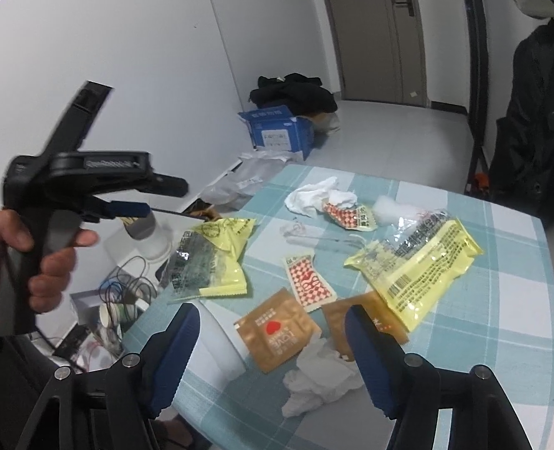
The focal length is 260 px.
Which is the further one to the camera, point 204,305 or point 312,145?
point 312,145

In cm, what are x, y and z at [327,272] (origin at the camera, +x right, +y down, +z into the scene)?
(5.1, 4.8, 25.5)

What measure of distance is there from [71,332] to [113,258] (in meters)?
0.338

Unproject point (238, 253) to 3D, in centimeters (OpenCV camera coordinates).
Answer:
(-4.1, 3.0, 27.3)

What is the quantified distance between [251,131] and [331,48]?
141.1cm

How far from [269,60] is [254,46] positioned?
161 mm

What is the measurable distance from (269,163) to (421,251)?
95.8 centimetres

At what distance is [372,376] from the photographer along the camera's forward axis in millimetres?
74

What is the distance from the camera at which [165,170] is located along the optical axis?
3.142 ft

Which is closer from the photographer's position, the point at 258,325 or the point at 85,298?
the point at 258,325

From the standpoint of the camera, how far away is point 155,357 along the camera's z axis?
0.239 feet

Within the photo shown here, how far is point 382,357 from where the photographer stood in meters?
0.073

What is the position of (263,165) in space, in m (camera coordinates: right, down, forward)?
(-0.058, -0.261, 1.112)

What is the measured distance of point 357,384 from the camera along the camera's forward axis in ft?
0.524

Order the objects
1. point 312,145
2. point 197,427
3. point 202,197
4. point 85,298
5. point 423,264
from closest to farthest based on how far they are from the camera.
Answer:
point 197,427 < point 423,264 < point 85,298 < point 202,197 < point 312,145

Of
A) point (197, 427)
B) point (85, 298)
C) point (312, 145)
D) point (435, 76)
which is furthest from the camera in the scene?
point (435, 76)

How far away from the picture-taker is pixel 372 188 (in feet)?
1.126

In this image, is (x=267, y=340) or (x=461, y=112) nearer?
(x=267, y=340)

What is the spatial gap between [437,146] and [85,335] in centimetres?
196.1

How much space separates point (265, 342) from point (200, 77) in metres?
1.132

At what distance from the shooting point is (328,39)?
1.861 meters

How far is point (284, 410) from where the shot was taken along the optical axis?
0.509 feet

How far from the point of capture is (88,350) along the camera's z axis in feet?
2.096
